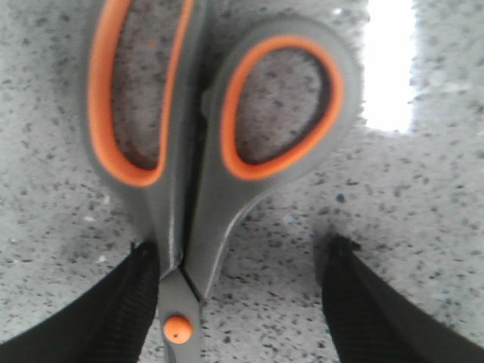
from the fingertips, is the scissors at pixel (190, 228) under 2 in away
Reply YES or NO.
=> YES
